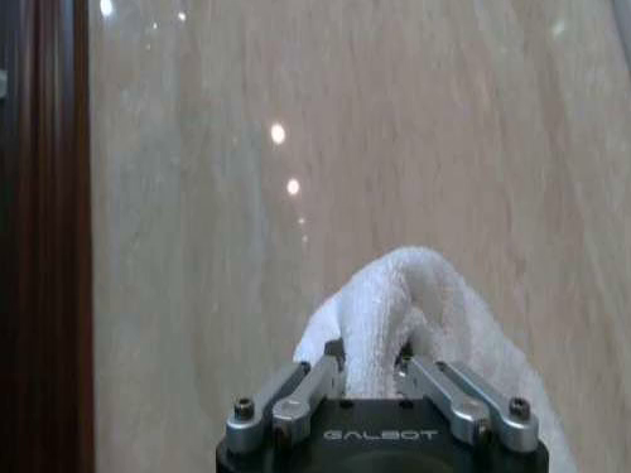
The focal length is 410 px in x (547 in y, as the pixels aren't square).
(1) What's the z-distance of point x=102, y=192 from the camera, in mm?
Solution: The camera is 353 millimetres from point x=102, y=192.
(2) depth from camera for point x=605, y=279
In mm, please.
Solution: Roughly 314 millimetres.
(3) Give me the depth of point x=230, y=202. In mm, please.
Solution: Estimated at 345 millimetres.
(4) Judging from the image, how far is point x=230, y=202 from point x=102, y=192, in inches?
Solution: Straight line: 4.2 inches.
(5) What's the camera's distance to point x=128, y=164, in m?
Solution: Point x=128, y=164 sits about 0.356 metres away.
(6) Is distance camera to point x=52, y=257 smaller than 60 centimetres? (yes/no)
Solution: Yes
